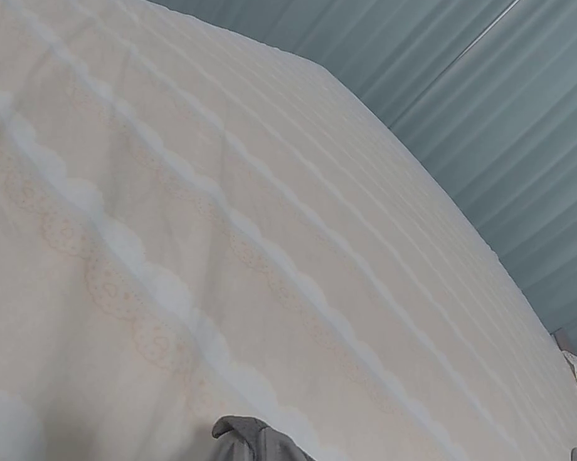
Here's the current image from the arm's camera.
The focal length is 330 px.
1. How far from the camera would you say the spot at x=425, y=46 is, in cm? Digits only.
122.0
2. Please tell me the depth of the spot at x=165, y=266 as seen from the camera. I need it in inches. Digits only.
5.3
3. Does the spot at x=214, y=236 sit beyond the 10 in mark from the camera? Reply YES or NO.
NO
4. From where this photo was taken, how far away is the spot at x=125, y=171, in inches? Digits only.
6.2
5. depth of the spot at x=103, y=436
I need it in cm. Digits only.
7.7
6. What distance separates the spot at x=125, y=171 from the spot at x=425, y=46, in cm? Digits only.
144.6
